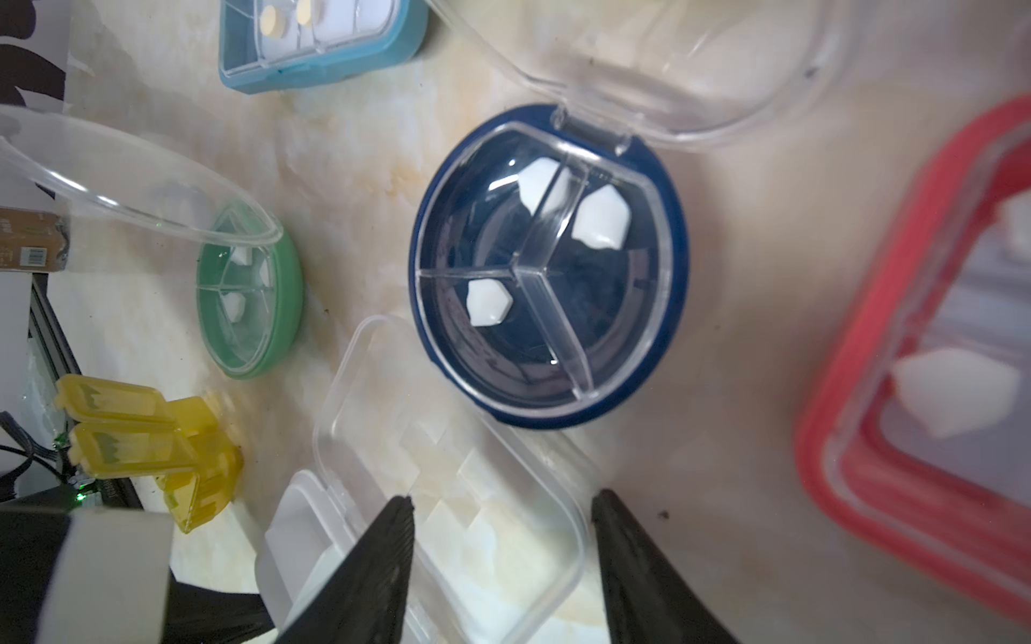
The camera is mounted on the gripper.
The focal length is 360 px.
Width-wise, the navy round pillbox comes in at 7.4 cm.
